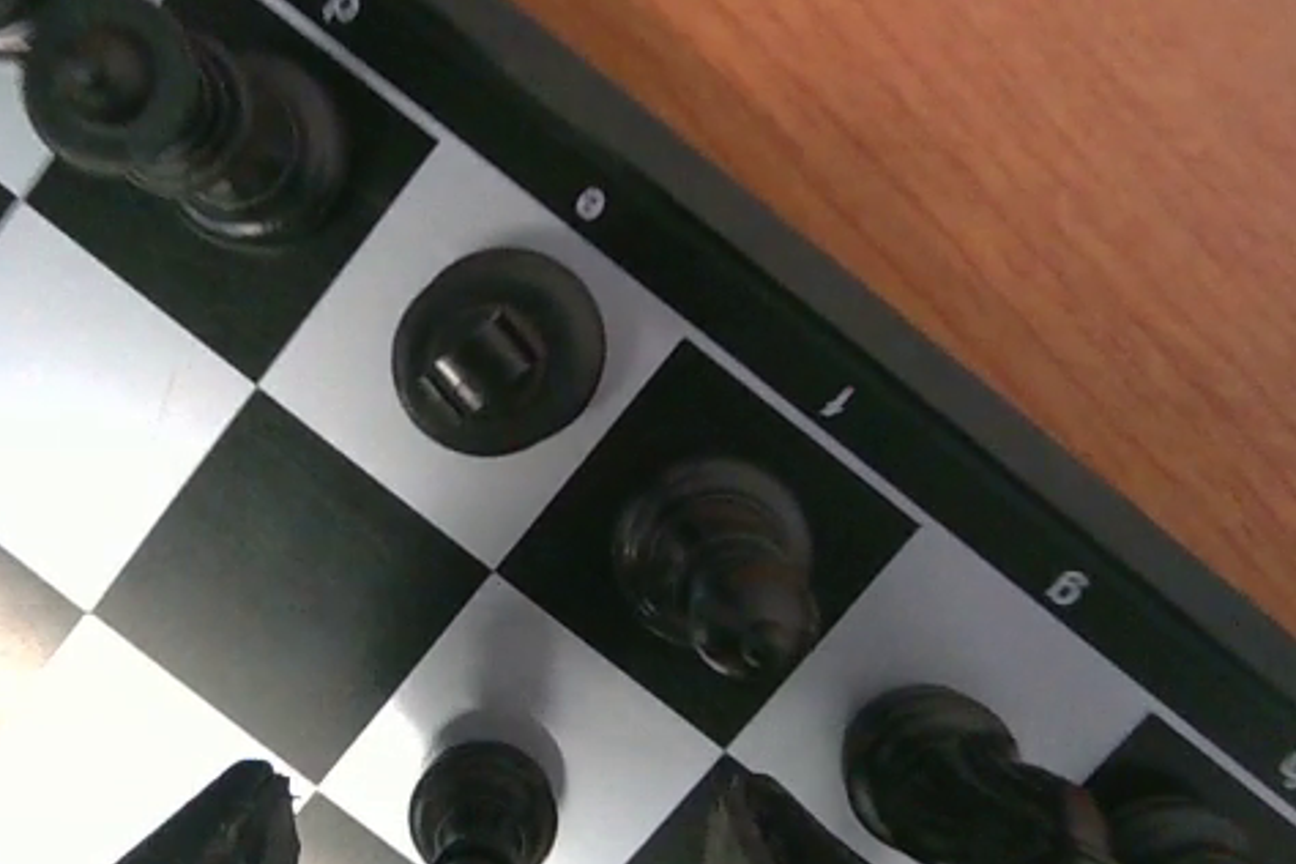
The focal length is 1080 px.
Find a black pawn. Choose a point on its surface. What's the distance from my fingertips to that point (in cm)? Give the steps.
Where the fingertips would meet: pixel (513, 810), depth ≈ 9.6 cm
Black pawn: pixel (482, 799), depth ≈ 10.7 cm
Ahead = object depth − fingertip depth = 10.7 − 9.6 = 1.1 cm
Right of the fingertips ≈ -0.3 cm
Down from the fingertips ≈ 0.3 cm
Distance = √(ahead² + right² + down²) = √(1.1² + (-0.3)² + 0.3²) = 1.2 cm
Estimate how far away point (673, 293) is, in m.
0.109
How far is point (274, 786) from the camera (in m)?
0.088
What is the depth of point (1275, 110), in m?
0.119
